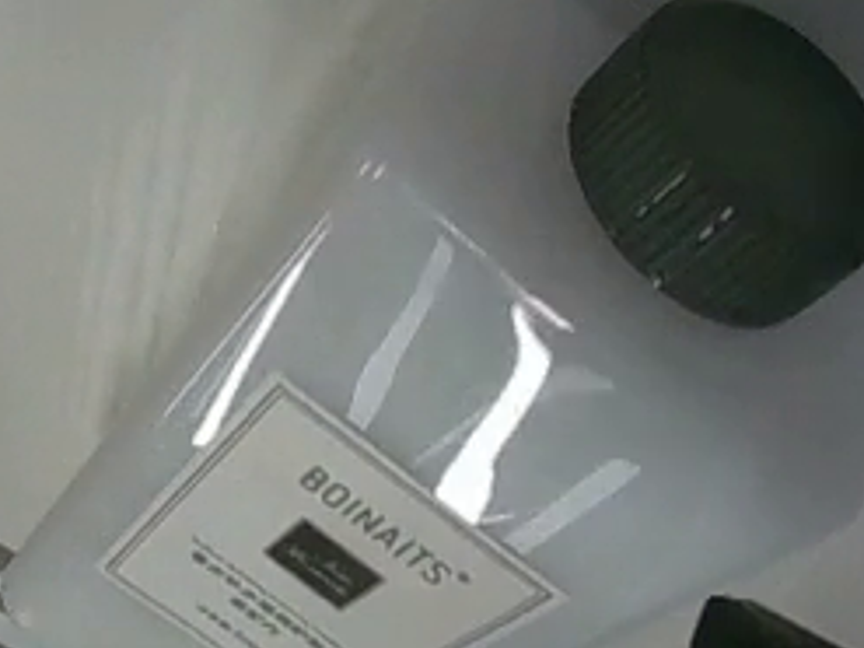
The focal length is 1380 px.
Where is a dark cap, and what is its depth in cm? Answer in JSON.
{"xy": [732, 162], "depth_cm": 13.4}
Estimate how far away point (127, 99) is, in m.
0.211
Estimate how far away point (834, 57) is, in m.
0.156
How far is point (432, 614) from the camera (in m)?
0.196
